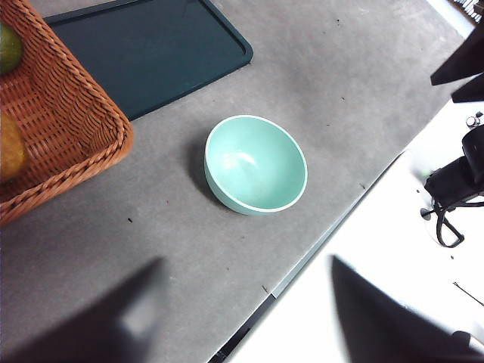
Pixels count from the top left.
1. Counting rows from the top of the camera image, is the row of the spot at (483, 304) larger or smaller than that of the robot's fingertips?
larger
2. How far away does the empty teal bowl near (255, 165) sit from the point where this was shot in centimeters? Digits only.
43.5
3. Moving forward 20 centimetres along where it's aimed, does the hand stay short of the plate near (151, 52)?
yes
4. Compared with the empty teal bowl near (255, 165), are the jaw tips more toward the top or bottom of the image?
bottom
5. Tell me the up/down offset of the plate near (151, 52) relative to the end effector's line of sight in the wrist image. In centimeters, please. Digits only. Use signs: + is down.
-7.2
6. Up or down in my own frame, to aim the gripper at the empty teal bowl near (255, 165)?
down
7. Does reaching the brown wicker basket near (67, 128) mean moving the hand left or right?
left
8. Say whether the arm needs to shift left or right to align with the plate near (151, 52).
left
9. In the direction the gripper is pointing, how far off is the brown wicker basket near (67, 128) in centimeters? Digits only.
24.7
